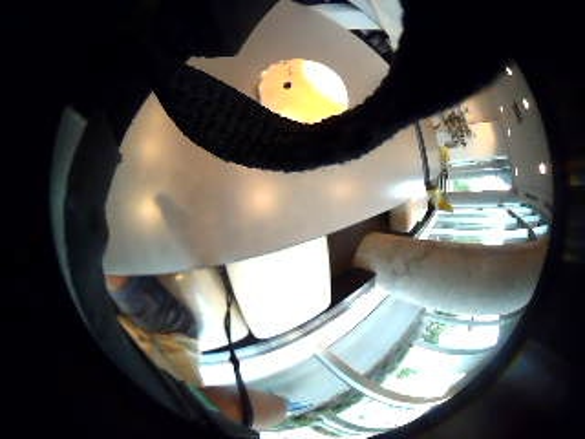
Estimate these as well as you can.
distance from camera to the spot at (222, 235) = 13.9 cm.
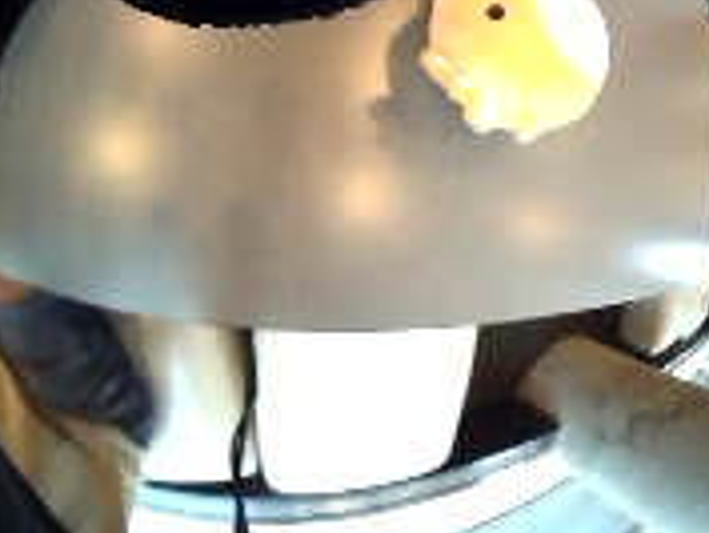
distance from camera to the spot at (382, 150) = 15.8 cm.
